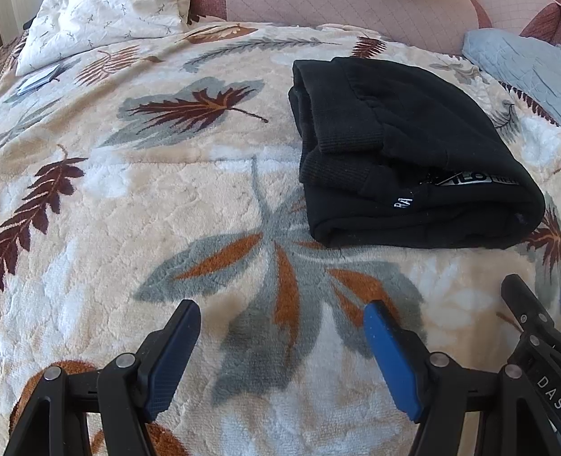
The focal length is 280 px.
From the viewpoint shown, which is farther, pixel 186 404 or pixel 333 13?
pixel 333 13

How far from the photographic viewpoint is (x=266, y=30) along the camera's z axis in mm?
397

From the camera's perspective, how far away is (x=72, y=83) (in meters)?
0.276

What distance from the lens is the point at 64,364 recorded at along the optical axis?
9.9 centimetres

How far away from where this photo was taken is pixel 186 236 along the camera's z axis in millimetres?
151

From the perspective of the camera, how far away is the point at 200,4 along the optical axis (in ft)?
1.399

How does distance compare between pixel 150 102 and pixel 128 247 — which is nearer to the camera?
pixel 128 247

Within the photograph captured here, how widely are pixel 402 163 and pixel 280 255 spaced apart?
0.085 meters

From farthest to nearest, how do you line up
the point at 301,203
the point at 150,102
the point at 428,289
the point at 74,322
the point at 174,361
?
the point at 150,102 → the point at 301,203 → the point at 428,289 → the point at 74,322 → the point at 174,361

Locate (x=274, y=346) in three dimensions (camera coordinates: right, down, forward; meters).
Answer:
(-0.003, 0.055, 0.121)

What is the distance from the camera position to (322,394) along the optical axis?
10.9 centimetres

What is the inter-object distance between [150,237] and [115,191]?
52 mm

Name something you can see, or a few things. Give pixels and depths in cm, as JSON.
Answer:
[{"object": "pants", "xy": [410, 161], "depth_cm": 13.1}, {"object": "leaf-patterned blanket", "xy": [157, 206], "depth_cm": 16.1}]

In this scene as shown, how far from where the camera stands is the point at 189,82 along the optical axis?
0.268 meters

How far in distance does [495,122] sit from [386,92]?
0.275 metres

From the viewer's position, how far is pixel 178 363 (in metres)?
0.085

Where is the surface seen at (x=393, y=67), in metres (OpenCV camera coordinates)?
(0.096, -0.136, 0.192)
